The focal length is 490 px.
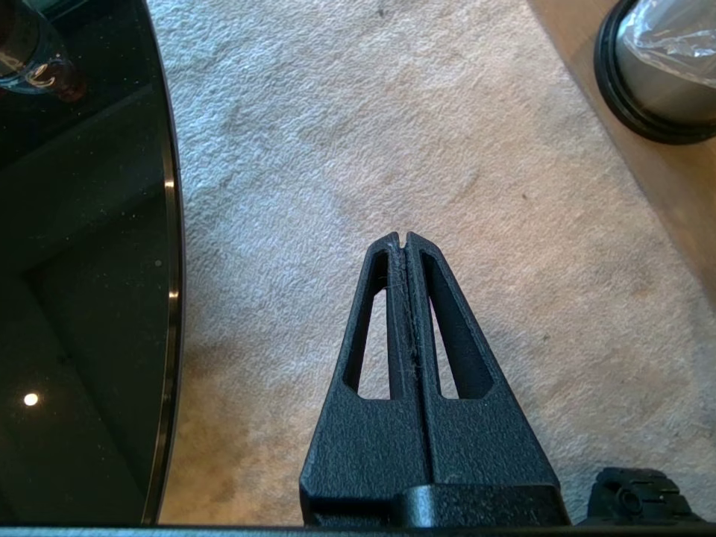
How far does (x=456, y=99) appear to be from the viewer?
2.175ft

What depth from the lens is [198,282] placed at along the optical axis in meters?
0.650

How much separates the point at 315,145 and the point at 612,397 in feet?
1.704

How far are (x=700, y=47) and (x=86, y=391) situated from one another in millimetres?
560

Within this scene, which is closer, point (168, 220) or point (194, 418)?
point (168, 220)

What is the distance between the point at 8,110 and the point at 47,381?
0.119 m

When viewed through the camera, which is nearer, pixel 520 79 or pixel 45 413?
pixel 45 413

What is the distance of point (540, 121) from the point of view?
66.3 centimetres

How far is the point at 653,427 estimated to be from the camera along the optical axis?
0.639 meters

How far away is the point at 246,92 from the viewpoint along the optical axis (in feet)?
2.173

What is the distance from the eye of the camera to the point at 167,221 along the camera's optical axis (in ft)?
0.696

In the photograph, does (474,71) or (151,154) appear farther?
(474,71)

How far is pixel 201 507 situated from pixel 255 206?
40.2 centimetres

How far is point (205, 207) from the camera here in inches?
25.81

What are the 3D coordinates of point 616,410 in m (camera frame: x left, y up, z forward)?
(-0.343, -0.189, 0.640)

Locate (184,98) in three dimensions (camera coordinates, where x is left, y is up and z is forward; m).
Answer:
(0.234, 0.230, 0.661)

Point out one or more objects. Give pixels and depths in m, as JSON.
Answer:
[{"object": "black table", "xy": [31, 299], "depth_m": 0.207}]

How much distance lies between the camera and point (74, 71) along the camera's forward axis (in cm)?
21.3
